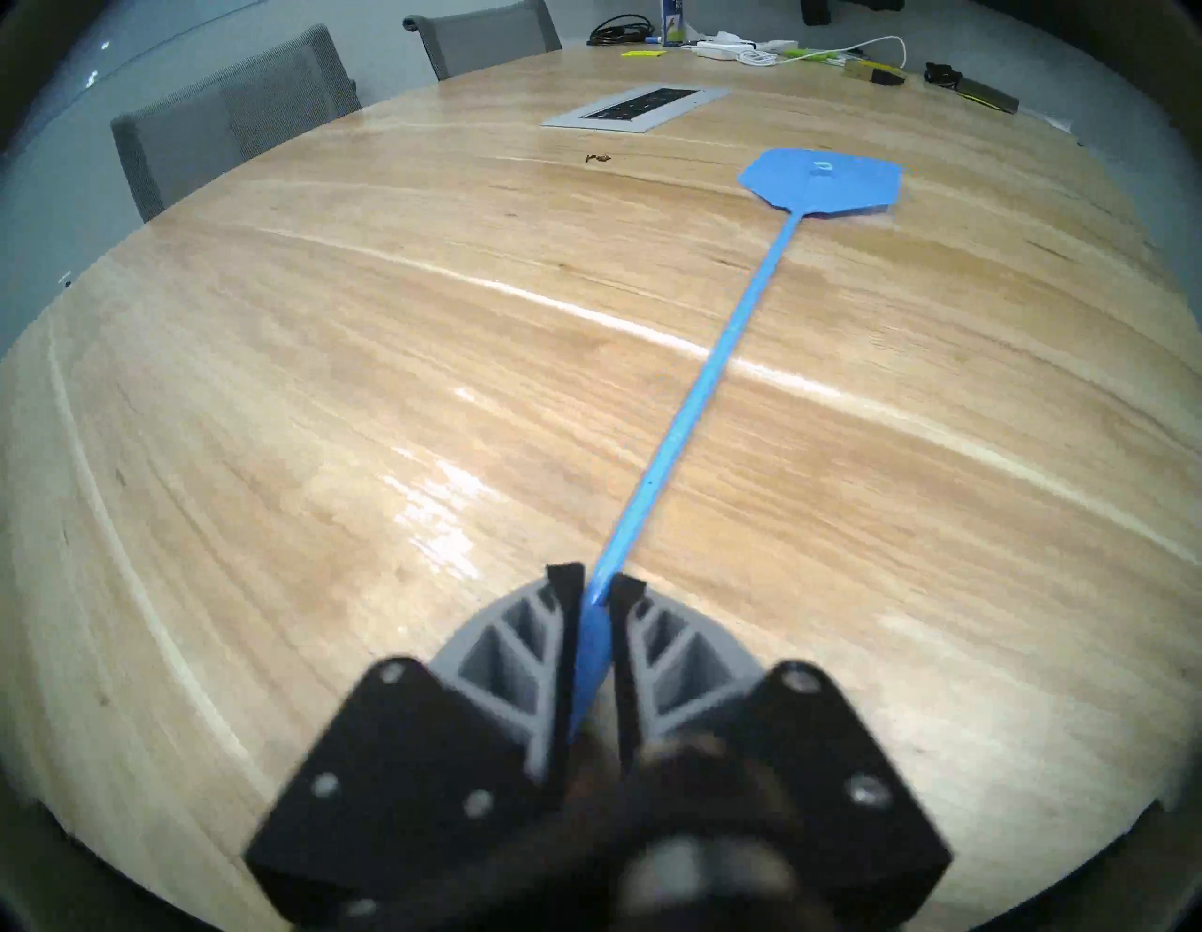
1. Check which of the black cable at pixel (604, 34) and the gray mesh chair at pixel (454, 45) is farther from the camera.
The black cable
